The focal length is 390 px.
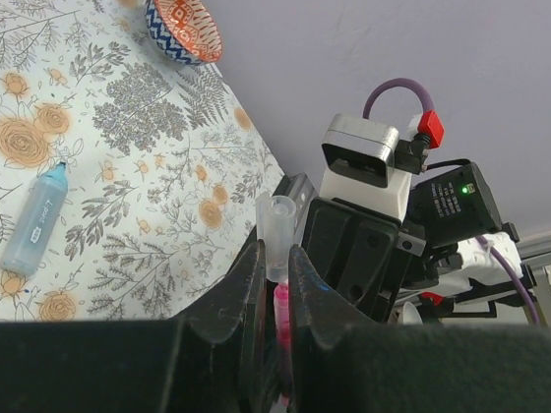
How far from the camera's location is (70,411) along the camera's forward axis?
0.03 meters

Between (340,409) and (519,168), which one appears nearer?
(340,409)

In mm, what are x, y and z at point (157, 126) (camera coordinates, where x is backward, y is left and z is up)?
(-463, 141, 96)

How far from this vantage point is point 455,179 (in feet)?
0.96

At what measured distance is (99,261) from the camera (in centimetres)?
34.1

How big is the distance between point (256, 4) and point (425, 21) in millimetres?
257

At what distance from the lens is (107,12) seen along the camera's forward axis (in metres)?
0.46

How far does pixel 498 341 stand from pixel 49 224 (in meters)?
0.33

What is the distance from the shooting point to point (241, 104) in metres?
0.70

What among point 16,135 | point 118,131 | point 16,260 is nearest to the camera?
point 16,260

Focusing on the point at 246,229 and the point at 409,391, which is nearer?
the point at 409,391

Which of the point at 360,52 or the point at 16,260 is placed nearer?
the point at 16,260

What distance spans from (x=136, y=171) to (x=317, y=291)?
0.36 metres

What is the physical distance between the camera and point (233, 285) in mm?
100

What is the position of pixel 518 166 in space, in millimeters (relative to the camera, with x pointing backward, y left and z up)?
(-628, -402, 66)

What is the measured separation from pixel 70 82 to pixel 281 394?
0.35 meters

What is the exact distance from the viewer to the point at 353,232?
0.25 metres

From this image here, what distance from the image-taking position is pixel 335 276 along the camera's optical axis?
247 millimetres

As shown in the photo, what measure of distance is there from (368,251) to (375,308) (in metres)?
0.05

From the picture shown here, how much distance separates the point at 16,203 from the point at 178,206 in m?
0.17

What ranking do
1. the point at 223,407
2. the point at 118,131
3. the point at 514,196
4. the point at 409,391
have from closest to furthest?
the point at 409,391 < the point at 223,407 < the point at 118,131 < the point at 514,196

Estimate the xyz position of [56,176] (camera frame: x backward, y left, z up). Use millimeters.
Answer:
(-321, 182, 25)

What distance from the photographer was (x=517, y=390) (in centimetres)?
3.0
